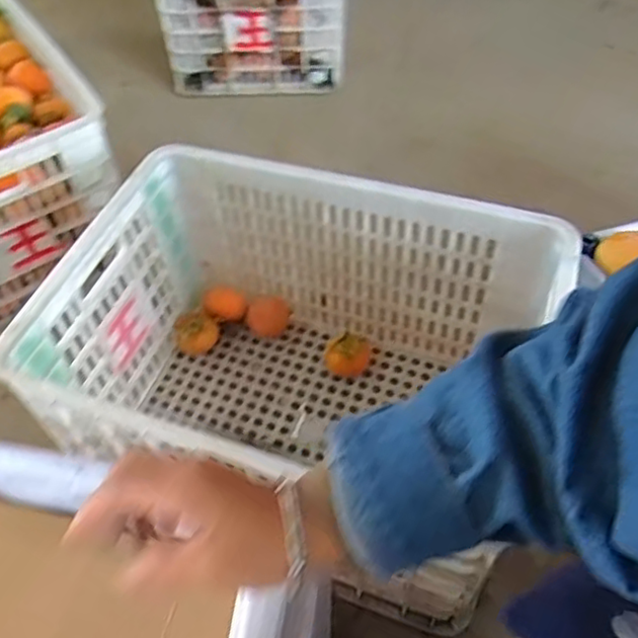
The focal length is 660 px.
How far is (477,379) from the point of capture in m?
0.354

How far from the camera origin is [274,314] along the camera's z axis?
885mm

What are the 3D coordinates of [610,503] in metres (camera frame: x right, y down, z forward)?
(0.130, 0.082, 0.305)

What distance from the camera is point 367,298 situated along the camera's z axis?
819mm

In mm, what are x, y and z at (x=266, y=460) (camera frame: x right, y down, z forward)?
(-41, 109, 510)

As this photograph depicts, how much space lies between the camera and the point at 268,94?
1.210 m

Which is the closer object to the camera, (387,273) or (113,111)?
(387,273)

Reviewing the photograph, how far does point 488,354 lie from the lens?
14.31 inches

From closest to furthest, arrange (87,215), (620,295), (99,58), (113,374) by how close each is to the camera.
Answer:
(620,295) → (113,374) → (87,215) → (99,58)

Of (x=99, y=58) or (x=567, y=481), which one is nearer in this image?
(x=567, y=481)

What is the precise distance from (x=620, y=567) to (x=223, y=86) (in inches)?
43.44

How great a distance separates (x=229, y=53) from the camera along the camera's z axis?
45.48 inches

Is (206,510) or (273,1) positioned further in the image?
(273,1)

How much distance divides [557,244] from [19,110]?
70.1 centimetres

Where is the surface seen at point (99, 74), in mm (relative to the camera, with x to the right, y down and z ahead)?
(-423, -473, 1231)

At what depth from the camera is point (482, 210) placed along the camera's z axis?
661 millimetres

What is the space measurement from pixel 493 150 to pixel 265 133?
16.96 inches

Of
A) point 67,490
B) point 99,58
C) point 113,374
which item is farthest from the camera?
point 99,58

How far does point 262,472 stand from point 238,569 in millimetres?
164

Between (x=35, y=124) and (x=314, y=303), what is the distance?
1.486 ft

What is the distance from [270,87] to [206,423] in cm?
67.8

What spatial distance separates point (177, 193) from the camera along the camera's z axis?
30.08 inches

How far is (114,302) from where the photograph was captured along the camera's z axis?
72.7cm
